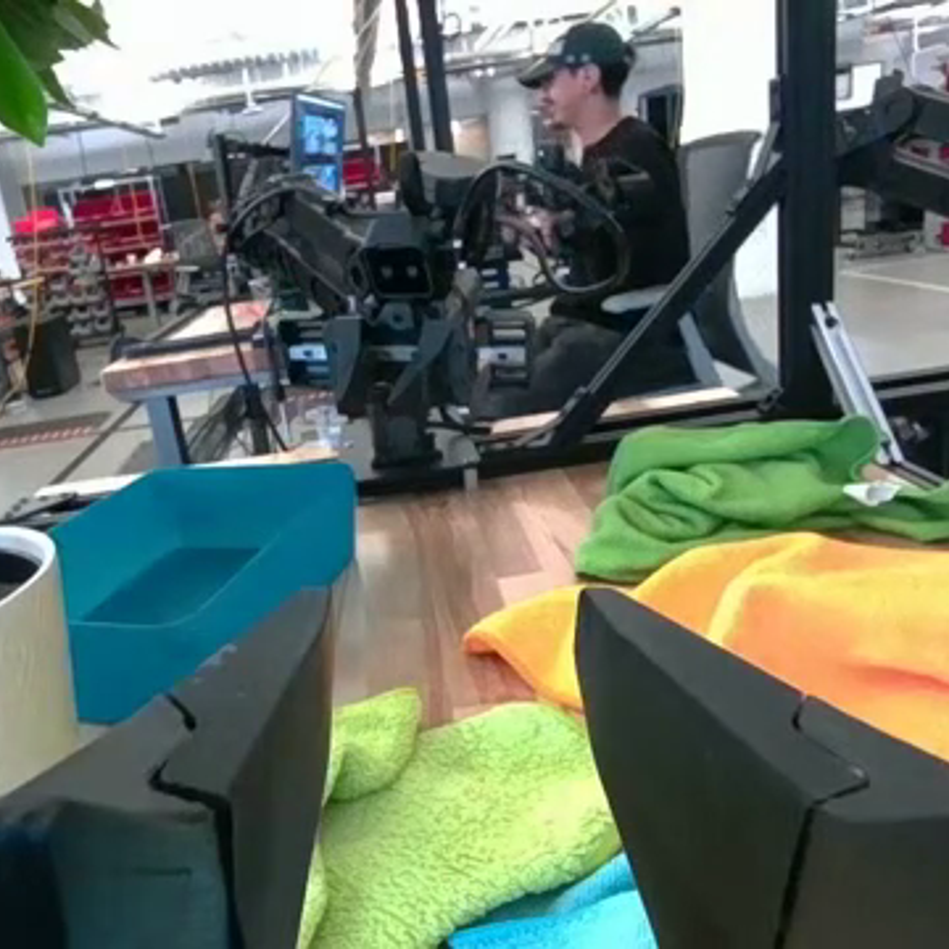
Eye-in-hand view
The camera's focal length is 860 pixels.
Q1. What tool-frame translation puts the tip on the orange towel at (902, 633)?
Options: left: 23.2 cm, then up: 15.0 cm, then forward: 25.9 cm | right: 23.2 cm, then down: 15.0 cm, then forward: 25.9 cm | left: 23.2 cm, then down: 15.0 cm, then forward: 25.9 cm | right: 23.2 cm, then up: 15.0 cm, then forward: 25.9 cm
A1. right: 23.2 cm, then down: 15.0 cm, then forward: 25.9 cm

